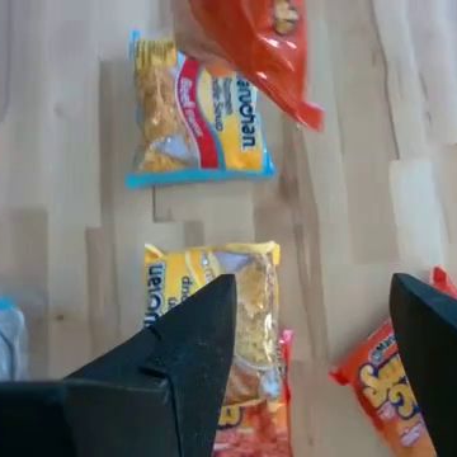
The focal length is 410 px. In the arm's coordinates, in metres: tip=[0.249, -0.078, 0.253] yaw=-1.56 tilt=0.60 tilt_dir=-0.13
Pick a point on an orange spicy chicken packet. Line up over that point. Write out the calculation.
Orange spicy chicken packet: pixel (372, 372)
Going straight down, the gripper lands at: (271, 316)
Error right in the picture ≈ 0.083 m
Error up in the picture ≈ -0.043 m
Picture right, in the arm's axes = (cos(yaw), sin(yaw)) = (cos(-1.56), sin(-1.56)) = (0.011, -1.000)
Picture up, in the arm's axes = (-sin(yaw), cos(yaw)) = (1.000, 0.011)
Move = error right × picture right + error up × picture up = 0.083 × (0.011, -1.000) + (-0.043) × (1.000, 0.011) = (-0.042, -0.083) m
Goal = tip + move = (0.249, -0.078) + (-0.042, -0.083) = (0.207, -0.161) m
Distance to move = √((-0.042)² + (-0.083)²) = 0.093 m
Lined up before moving (within 0.02 m)? 0.093 ≥ 0.02, so no
